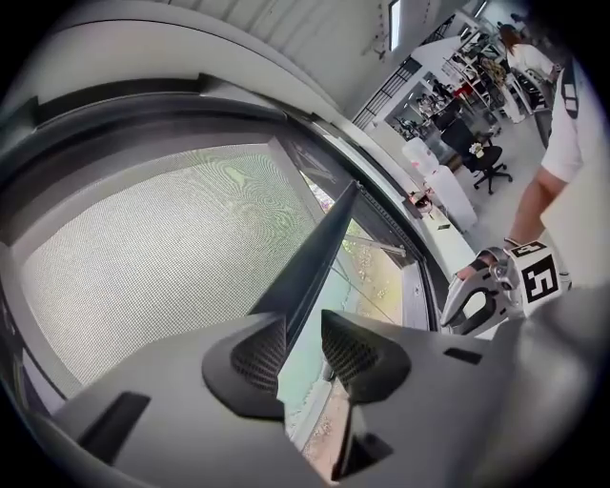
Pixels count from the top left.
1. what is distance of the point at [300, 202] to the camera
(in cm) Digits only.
56.0
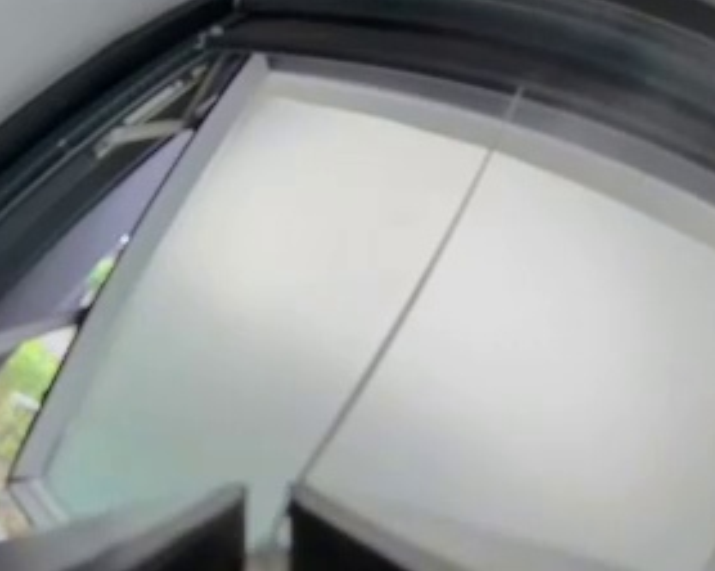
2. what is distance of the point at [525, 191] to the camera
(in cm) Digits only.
43.8
